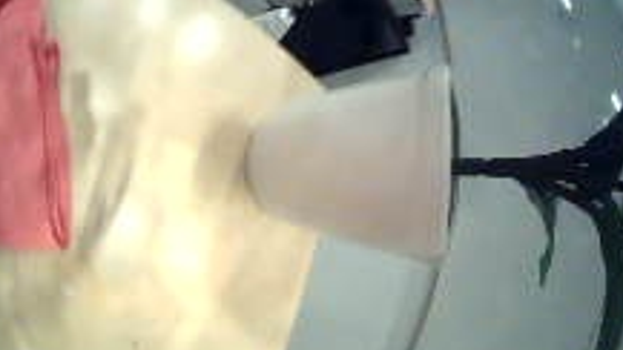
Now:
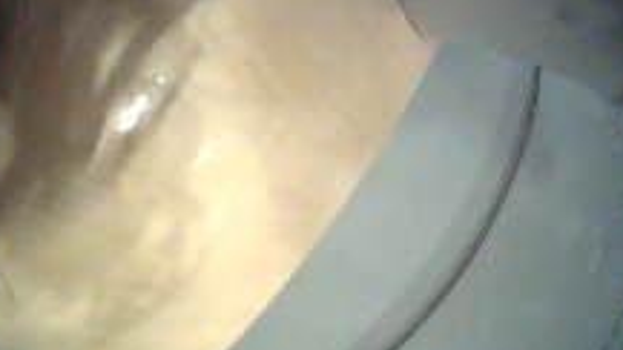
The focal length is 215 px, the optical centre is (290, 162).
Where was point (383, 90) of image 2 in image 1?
[291, 262]
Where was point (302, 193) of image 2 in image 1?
[267, 324]
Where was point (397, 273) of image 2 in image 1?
[383, 314]
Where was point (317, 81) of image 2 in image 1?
[252, 289]
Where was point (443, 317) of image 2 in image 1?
[430, 334]
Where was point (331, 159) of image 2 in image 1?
[275, 305]
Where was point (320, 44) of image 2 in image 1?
[247, 278]
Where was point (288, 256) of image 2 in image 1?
[275, 348]
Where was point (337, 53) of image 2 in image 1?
[257, 274]
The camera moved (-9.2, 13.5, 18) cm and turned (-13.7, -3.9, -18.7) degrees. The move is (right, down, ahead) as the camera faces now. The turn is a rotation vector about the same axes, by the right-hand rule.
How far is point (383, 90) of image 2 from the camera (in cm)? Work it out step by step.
Same point in image 1: (291, 262)
Lens distortion: too large to triangulate
Estimated depth ≈ 16.8 cm
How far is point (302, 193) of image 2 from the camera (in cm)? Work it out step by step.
Same point in image 1: (267, 324)
Lens distortion: too large to triangulate
Estimated depth ≈ 16.1 cm
